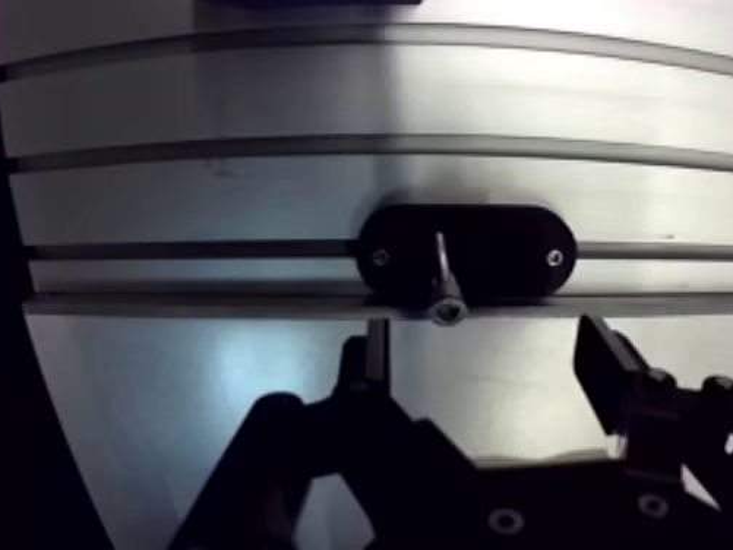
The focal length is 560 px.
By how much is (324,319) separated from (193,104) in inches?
4.66

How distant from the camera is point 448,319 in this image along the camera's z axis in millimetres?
220

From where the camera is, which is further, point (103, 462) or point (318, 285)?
point (103, 462)

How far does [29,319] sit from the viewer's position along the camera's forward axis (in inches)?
10.72

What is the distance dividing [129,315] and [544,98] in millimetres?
228

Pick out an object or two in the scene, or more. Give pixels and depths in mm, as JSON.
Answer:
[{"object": "flat black oval holder", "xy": [509, 252], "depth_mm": 252}, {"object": "slim silver metal bolt", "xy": [448, 294], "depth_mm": 217}]

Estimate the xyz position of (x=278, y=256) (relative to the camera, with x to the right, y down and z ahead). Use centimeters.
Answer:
(-4.2, -0.9, 26.9)

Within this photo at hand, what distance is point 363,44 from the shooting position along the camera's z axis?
228mm

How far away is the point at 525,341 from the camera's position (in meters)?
0.274

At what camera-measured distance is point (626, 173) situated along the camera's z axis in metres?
0.245

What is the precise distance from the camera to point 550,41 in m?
0.227

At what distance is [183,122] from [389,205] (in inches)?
4.06

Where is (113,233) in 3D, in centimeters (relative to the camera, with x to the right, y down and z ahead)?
(-12.9, -2.1, 26.5)

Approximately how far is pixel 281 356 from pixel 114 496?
172mm

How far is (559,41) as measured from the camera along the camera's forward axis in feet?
0.744

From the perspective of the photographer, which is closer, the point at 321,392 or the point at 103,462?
the point at 321,392

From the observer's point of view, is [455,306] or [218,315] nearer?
[455,306]

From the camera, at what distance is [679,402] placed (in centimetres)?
11.9
